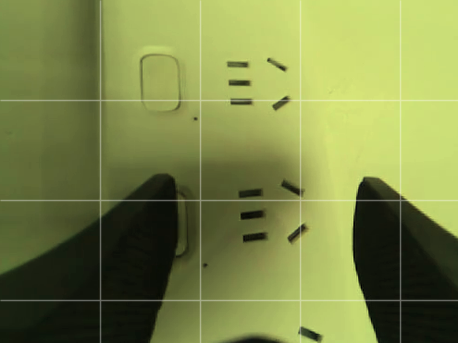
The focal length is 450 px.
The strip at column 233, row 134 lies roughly 3.7 centimeters from the fingertips.
